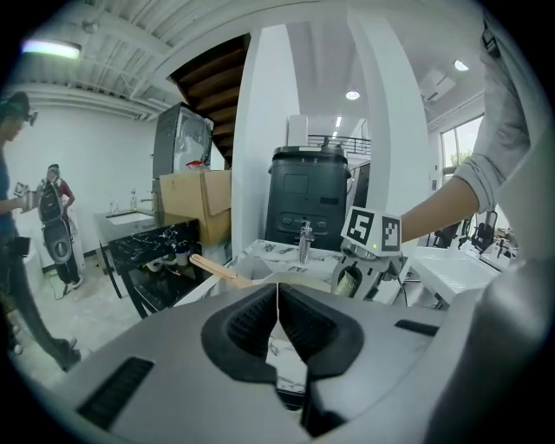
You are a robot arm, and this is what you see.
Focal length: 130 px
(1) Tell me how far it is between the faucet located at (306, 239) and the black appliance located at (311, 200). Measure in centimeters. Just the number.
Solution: 43.8
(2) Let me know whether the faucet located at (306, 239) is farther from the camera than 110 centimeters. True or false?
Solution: False
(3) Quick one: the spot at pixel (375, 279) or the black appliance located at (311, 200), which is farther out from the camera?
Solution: black appliance located at (311, 200)
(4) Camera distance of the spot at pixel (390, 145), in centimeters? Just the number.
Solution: 42.6
